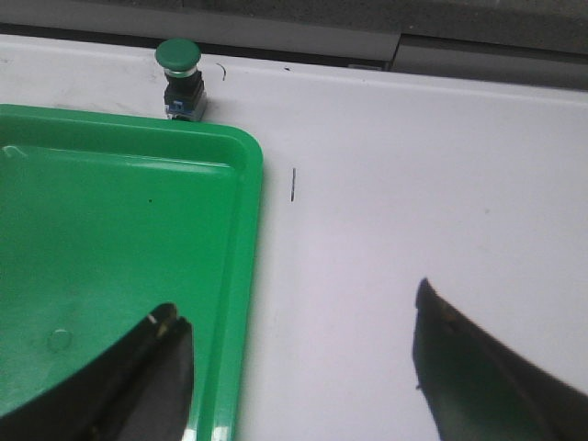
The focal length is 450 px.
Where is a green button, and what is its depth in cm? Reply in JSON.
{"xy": [176, 54], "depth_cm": 38.5}
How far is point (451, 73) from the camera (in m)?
0.517
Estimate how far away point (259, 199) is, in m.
0.374
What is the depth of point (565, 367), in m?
0.346
